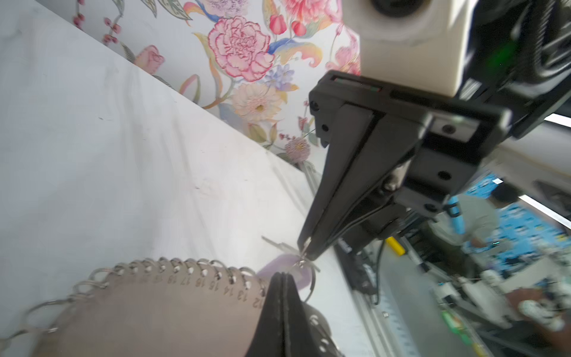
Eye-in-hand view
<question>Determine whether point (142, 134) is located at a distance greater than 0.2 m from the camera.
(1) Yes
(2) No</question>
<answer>(1)</answer>
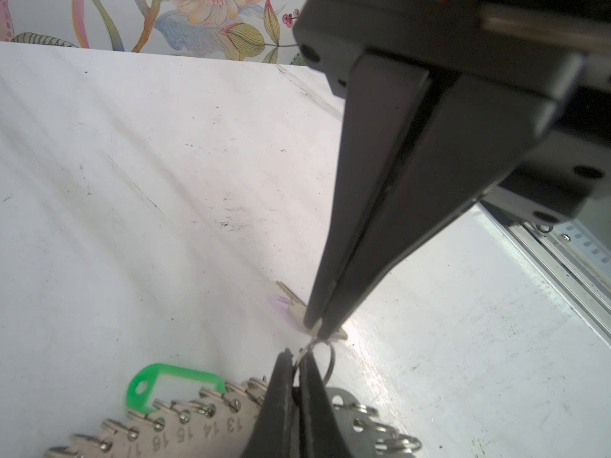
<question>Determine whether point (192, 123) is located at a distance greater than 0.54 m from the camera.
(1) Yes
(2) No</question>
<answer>(2)</answer>
